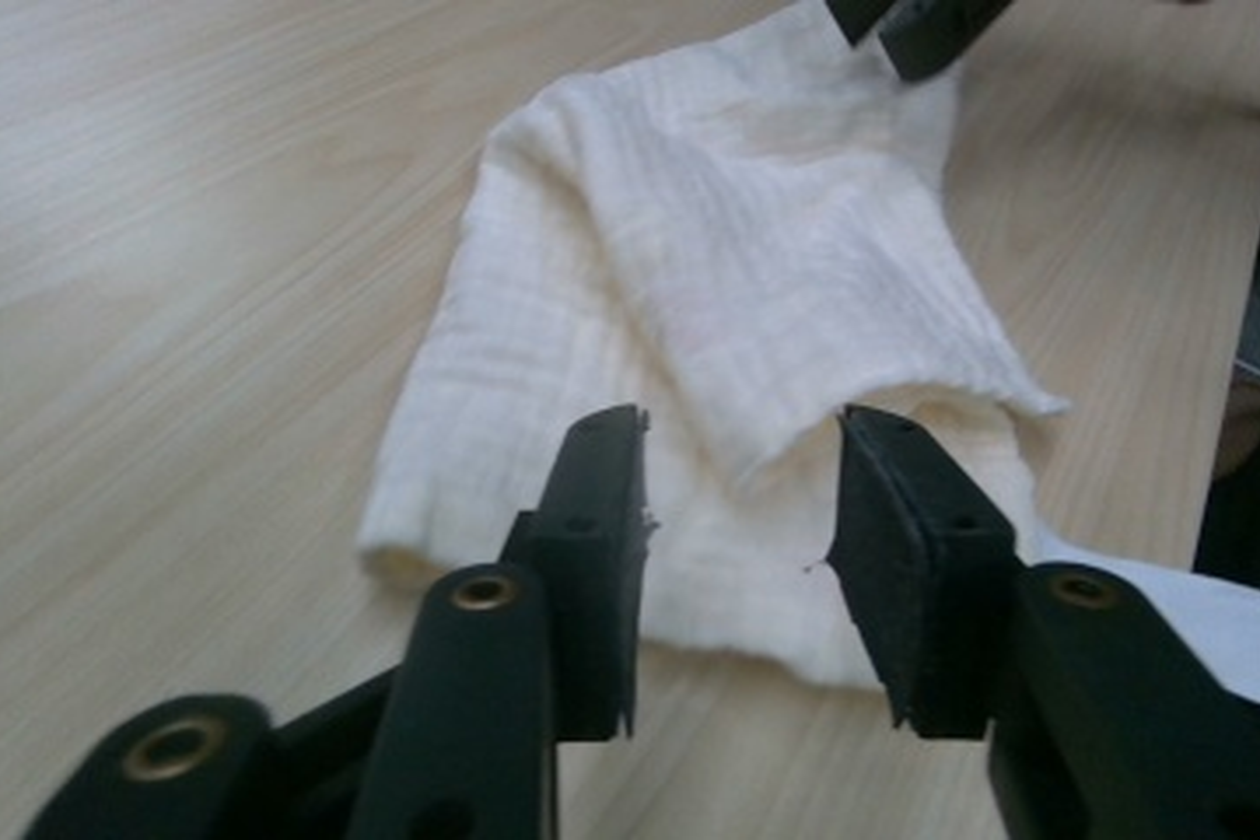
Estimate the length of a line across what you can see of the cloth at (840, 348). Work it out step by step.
True span ≈ 17.2 cm
Endpoints: (455, 254), (1070, 405)
Span in the image = √((1070 - 455)² + (405 - 254)²) = 633 px
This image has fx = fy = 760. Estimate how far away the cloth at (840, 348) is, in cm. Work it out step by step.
Depth = focal length × true span / span in the image = 760 × 17.2 / 633 = 20.7 cm
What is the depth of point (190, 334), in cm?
17.9
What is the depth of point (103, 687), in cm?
13.5
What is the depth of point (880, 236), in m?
0.227
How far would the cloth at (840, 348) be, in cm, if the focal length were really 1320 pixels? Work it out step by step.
Depth = focal length × true span / span in the image = 1320 × 17.2 / 633 = 35.9 cm
